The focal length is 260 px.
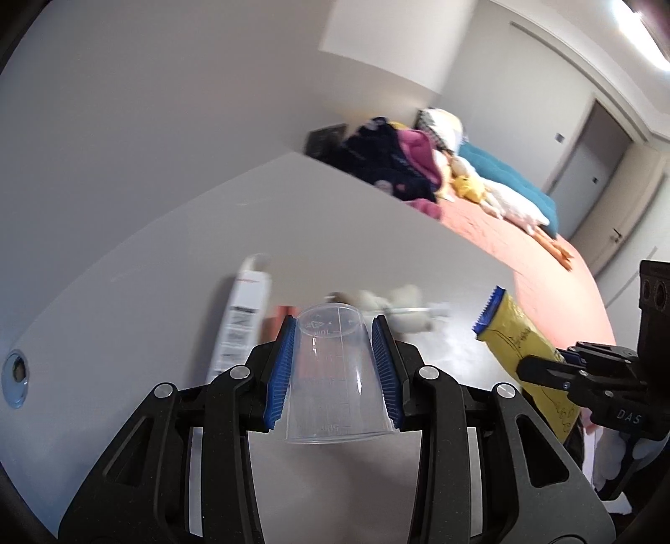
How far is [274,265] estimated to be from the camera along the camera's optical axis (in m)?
0.27

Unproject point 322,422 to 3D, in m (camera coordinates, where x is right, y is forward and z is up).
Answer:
(-0.005, 0.081, -0.056)

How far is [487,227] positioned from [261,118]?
1.22 m

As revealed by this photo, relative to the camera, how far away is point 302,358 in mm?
98

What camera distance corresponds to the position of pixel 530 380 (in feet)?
0.39

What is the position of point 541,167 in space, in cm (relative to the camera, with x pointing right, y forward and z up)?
(228.3, 202.2, 110.5)

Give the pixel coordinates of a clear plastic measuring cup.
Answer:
(335,376)

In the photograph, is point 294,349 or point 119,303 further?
point 119,303

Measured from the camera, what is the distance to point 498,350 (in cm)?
13.3

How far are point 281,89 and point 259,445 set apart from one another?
44.9cm

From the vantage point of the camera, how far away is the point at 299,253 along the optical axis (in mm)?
293

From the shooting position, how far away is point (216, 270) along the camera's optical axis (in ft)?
0.80

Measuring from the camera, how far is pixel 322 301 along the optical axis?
10.06 inches

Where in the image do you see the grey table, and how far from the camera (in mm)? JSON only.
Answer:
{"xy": [167, 272], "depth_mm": 223}

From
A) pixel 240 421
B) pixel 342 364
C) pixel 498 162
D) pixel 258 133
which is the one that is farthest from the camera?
pixel 498 162

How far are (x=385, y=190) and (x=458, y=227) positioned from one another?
2.176 feet

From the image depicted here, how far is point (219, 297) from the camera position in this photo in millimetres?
226

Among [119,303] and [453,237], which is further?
[453,237]

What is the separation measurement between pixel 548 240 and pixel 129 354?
1996 millimetres
